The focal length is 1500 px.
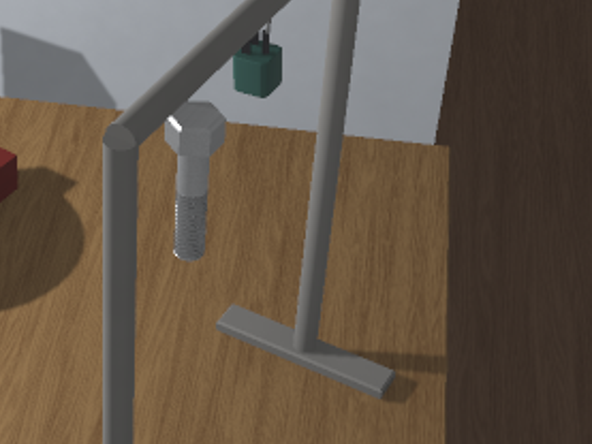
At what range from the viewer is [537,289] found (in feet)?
8.84

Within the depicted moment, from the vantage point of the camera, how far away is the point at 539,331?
260.8 cm

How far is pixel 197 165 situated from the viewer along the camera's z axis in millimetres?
890

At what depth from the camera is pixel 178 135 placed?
2.851 feet

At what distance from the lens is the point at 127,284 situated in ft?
2.91

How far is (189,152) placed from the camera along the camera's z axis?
876 millimetres

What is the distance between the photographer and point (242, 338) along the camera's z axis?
132.0 centimetres

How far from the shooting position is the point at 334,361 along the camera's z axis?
4.256 ft
